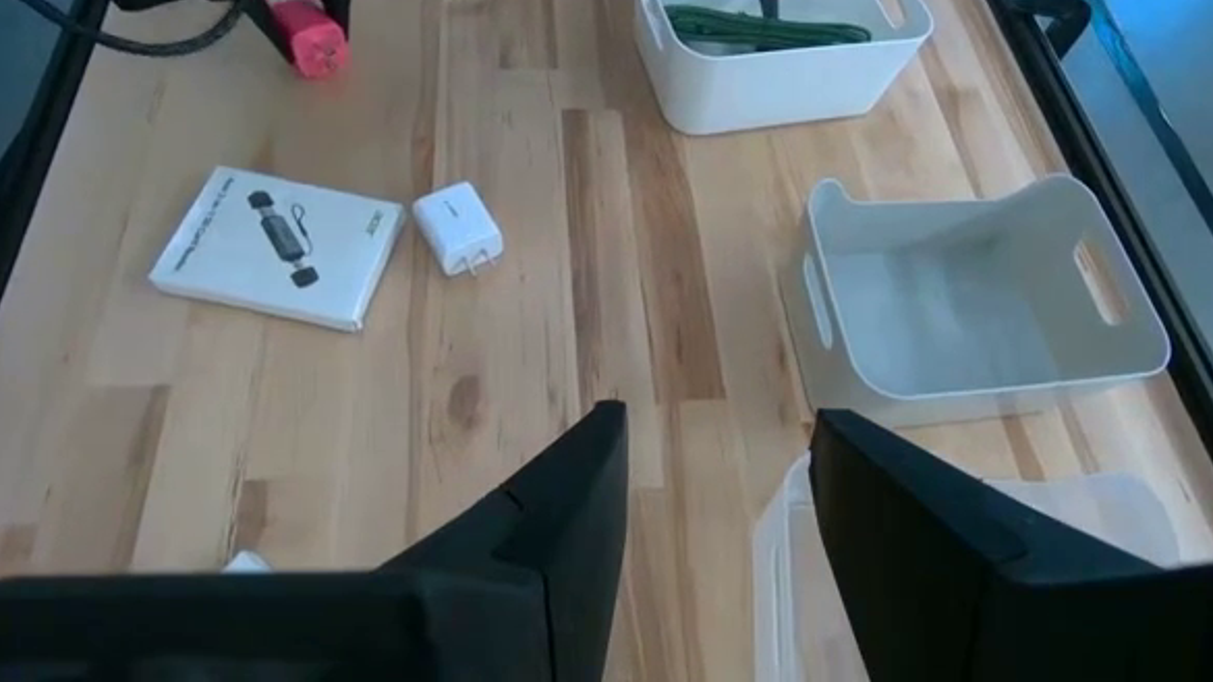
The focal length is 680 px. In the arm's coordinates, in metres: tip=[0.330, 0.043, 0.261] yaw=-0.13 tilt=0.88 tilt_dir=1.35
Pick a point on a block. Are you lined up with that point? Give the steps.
Block: at (309, 34)
Spot straight below the gripper: (630, 608)
Error right in the picture: about -0.215 m
Error up in the picture: about 0.320 m
Picture right, in the arm's axes = (cos(yaw), sin(yaw)) = (cos(-0.13), sin(-0.13)) = (0.992, -0.130)
Picture up, in the arm's axes = (-sin(yaw), cos(yaw)) = (0.130, 0.992)
Move = error right * picture right + error up * picture up = -0.215 * (0.992, -0.130) + 0.320 * (0.130, 0.992) = (-0.172, 0.345) m
Target = tip + move = (0.330, 0.043) + (-0.172, 0.345) = (0.158, 0.388) m
Distance to move = sqrt((-0.172)^2 + 0.345^2) = 0.385 m
Lined up (within 0.02 m)? 0.385 >= 0.02, so no
